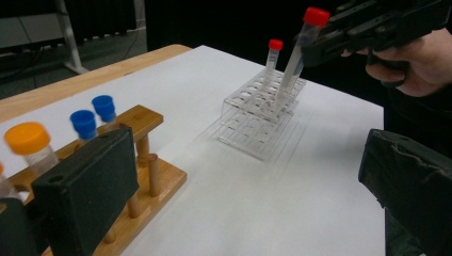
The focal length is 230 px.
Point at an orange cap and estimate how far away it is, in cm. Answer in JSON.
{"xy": [27, 138], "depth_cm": 14.2}
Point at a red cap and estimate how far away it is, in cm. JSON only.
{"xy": [316, 17], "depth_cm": 21.1}
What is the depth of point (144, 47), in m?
2.206
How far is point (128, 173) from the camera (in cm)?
8.1
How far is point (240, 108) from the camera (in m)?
0.311
